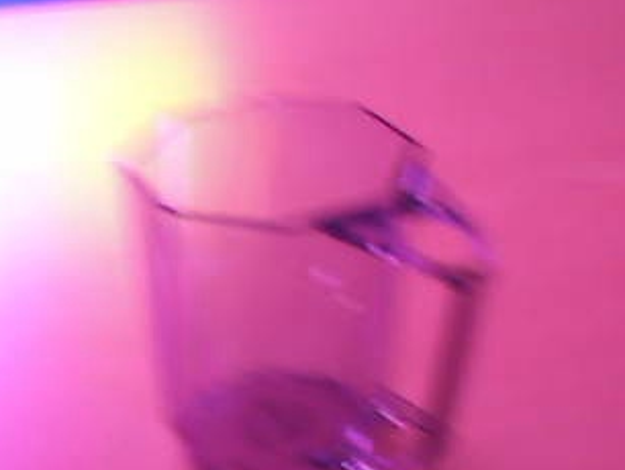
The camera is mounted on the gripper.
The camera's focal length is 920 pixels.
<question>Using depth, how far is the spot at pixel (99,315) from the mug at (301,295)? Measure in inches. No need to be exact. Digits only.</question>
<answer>6</answer>
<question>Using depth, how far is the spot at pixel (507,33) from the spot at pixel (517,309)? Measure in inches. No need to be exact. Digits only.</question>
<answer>13</answer>
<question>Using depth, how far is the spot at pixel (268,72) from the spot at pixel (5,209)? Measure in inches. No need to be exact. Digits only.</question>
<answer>8</answer>
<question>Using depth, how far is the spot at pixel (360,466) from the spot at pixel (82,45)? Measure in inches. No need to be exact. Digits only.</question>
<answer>17</answer>
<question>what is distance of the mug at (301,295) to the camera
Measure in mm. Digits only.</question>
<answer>238</answer>
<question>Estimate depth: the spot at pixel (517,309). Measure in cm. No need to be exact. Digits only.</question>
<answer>36</answer>
